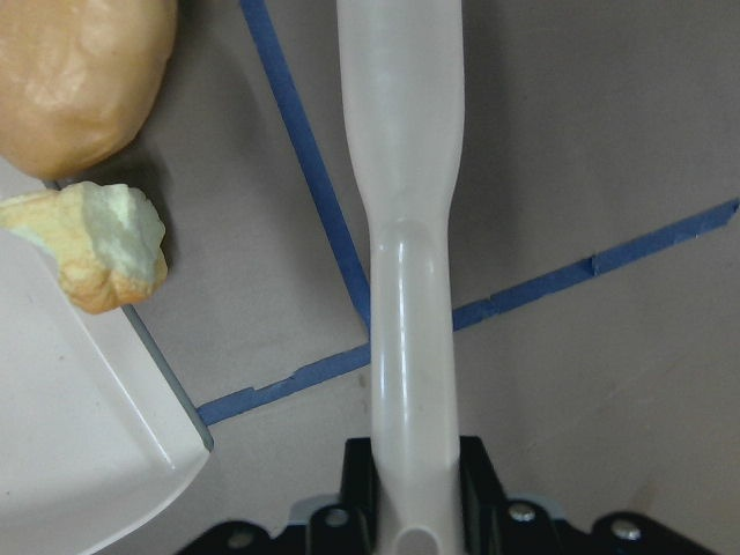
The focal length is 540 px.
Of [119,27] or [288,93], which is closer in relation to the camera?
[119,27]

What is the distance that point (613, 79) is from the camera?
0.246 meters

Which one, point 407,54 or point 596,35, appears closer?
point 407,54

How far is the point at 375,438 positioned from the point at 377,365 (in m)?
0.020

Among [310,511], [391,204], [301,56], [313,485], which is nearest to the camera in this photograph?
[310,511]

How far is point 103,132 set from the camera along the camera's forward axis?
20.0 cm

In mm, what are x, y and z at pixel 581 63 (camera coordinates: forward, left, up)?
(244, -95, 98)

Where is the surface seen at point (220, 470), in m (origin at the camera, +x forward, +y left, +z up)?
(0.252, 0.071, -0.090)

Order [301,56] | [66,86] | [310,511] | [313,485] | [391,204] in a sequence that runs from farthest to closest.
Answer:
[313,485] → [301,56] → [66,86] → [391,204] → [310,511]

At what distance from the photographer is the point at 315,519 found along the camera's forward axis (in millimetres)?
112

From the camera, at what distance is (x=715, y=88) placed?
0.251 m

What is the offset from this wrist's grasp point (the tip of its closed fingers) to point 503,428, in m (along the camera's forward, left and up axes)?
(0.102, -0.052, -0.016)

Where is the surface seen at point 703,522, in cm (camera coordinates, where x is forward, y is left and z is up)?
(27.9, -17.3, -12.8)

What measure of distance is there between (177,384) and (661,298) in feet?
0.766

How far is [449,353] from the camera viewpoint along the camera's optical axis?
14.8cm

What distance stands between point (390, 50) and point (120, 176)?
0.140 metres

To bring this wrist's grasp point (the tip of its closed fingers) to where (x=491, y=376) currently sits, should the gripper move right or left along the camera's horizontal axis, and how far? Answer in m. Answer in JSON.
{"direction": "right", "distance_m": 0.046}

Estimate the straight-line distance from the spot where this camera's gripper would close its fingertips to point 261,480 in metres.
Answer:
0.121

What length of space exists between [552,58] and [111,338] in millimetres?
235

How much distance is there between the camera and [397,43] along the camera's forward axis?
0.501 feet

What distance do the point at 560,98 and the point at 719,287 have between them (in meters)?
0.123

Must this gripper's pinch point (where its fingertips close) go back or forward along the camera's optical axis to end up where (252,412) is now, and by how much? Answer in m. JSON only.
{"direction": "forward", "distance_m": 0.090}

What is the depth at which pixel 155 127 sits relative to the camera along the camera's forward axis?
23.1 cm

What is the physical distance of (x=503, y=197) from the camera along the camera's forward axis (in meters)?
0.249

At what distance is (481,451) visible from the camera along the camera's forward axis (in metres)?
0.146

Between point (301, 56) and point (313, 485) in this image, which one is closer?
point (301, 56)

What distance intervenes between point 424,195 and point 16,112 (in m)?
0.148
